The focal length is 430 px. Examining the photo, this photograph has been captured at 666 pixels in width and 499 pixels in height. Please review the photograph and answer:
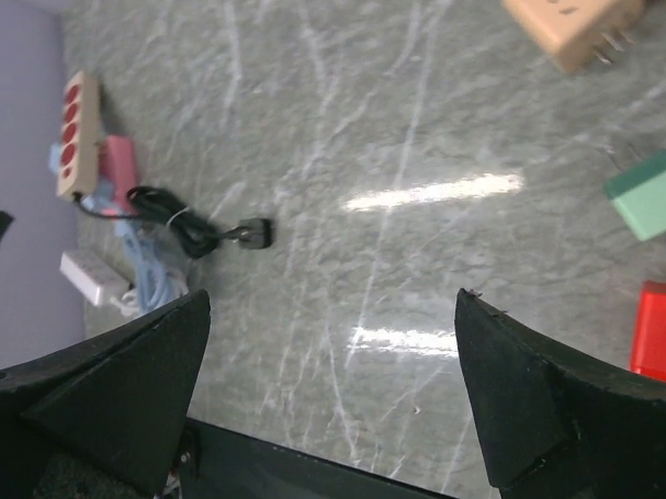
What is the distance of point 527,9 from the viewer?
10.41 inches

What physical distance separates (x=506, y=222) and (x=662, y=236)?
0.10m

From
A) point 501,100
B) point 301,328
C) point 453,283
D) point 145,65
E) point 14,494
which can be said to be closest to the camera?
point 14,494

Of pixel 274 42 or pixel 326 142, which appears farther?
pixel 274 42

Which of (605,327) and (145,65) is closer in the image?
(605,327)

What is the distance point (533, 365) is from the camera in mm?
86

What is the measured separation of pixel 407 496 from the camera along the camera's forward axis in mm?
399

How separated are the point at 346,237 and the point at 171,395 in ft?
1.05

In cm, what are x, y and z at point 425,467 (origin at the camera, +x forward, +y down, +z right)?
(38.9, 19.9, 8.4)

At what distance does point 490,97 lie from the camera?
336 mm

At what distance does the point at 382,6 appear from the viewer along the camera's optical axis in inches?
15.40

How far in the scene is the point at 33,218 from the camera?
0.79 metres

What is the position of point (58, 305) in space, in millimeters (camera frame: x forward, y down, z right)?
(820, 106, -517)

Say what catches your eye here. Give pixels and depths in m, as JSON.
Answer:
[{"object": "pink strip", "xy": [117, 161], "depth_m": 0.650}]

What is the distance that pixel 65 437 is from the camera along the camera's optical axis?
7.4cm

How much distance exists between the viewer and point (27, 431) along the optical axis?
0.216ft

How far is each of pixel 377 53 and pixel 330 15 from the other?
0.245 ft

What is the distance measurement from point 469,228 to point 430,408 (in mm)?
164
